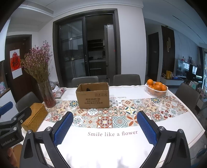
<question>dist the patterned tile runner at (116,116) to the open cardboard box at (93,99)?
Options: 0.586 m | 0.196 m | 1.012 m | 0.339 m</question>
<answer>0.196 m</answer>
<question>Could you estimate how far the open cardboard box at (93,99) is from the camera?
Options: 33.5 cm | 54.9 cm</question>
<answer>54.9 cm</answer>
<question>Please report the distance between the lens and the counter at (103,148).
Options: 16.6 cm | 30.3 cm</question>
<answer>30.3 cm</answer>
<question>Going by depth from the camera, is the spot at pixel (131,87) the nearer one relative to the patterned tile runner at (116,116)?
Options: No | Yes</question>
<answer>No</answer>
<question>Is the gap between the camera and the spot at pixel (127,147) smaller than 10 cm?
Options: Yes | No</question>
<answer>No</answer>
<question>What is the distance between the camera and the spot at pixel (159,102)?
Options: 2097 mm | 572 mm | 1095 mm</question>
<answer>572 mm</answer>
